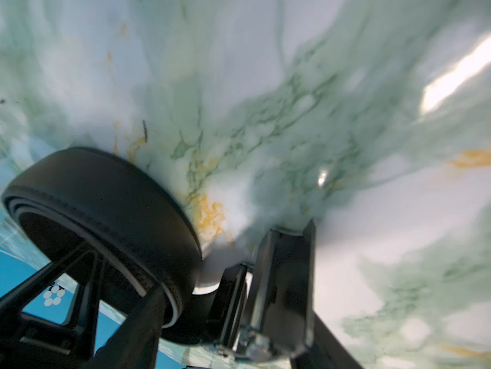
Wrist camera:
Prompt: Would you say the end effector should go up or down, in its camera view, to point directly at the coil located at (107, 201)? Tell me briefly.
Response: Up in the wrist-cam view.

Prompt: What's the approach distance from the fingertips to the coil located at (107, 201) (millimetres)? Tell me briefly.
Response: Around 13 millimeters forward.

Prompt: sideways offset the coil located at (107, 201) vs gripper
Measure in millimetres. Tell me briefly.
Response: From here, 47 millimeters to the left.

